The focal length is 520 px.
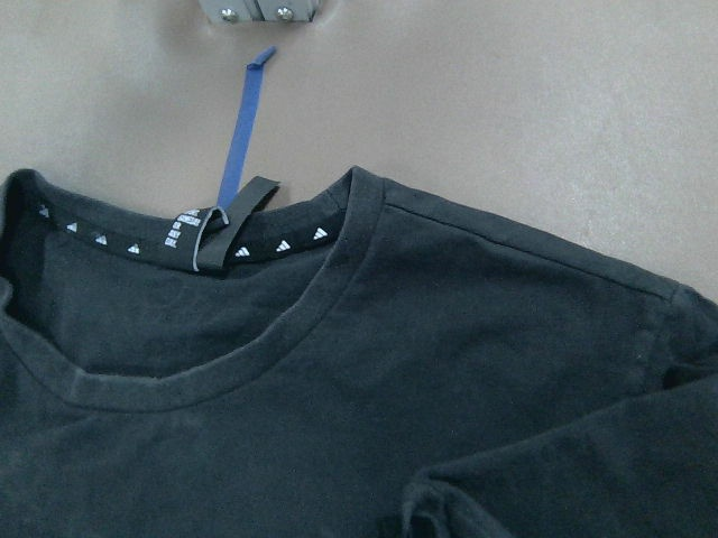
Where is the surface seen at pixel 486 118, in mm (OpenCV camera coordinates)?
(63, -74, 258)

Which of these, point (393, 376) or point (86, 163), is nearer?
point (393, 376)

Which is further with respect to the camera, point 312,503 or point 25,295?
point 25,295

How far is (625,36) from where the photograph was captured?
26.0 cm

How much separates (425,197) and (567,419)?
0.365ft

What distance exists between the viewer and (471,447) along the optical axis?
0.677 feet

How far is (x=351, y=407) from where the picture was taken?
0.220m

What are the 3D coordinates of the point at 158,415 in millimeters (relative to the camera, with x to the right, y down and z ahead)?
(-89, 65, 228)

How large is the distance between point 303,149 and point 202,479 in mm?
163

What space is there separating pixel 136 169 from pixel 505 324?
0.209 m

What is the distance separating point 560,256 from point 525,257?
1.5 cm

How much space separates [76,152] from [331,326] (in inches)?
7.26

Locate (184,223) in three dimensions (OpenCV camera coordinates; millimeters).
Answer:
(-85, -21, 250)

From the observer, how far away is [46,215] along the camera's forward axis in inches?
10.96

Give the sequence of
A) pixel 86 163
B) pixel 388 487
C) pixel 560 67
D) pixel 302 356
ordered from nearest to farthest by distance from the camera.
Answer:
1. pixel 388 487
2. pixel 302 356
3. pixel 560 67
4. pixel 86 163

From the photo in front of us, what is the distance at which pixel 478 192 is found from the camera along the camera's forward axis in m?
0.247

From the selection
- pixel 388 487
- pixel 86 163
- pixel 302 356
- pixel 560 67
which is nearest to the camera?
pixel 388 487

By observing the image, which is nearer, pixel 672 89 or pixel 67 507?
pixel 67 507

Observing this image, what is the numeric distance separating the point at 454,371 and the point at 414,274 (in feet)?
0.150

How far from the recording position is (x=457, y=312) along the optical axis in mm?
226

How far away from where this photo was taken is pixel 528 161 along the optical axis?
0.247m

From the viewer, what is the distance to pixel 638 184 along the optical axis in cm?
23.5

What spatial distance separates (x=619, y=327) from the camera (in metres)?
0.212
